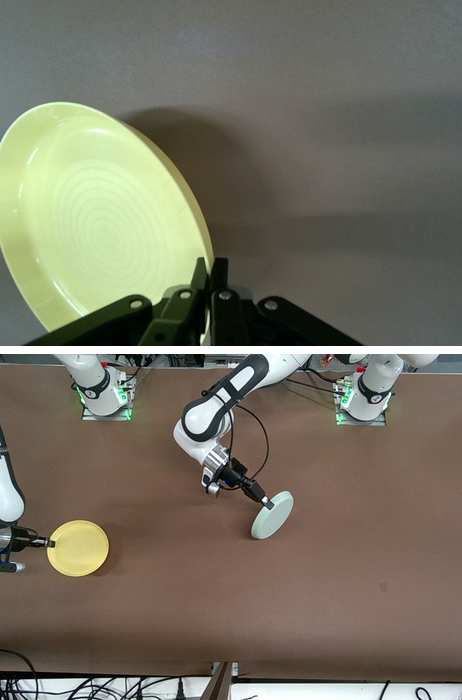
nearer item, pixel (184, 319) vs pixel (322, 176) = pixel (184, 319)
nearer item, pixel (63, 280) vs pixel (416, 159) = pixel (416, 159)
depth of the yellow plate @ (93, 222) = 20.0 cm
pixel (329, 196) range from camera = 20.5 cm
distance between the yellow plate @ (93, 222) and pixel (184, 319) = 13.2 cm
